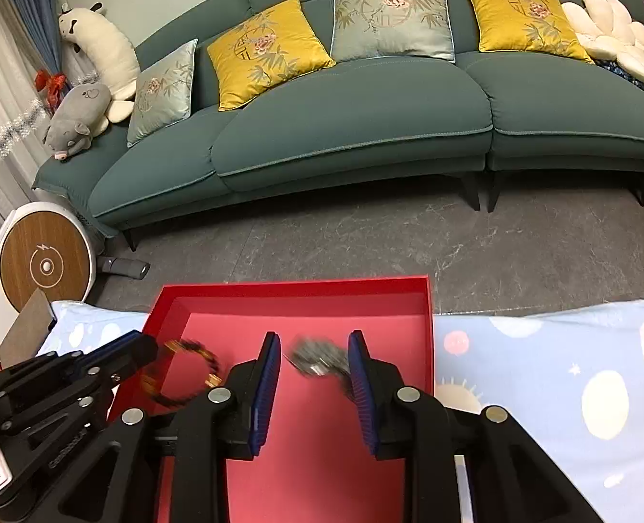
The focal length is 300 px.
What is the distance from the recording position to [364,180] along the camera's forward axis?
716 mm

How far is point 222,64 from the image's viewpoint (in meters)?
0.87

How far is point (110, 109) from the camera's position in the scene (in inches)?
39.13

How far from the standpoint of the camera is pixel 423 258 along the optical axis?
2.416 feet

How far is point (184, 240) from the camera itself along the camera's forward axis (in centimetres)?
112.4

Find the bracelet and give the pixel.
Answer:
(183, 375)

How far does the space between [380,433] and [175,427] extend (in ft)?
0.18

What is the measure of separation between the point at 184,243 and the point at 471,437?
1.21 m

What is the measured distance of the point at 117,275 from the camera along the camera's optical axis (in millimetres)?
1124

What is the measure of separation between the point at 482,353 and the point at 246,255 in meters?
0.85

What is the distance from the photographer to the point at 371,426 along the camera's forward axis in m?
0.07

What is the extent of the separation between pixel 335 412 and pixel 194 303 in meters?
0.17

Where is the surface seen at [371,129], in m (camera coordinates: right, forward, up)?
(0.107, 0.585, 0.282)

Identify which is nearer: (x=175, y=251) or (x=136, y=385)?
(x=136, y=385)

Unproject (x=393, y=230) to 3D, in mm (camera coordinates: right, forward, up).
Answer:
(207, 833, 91)

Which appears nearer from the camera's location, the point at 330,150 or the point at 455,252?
the point at 330,150

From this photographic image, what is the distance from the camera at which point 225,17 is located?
912 millimetres
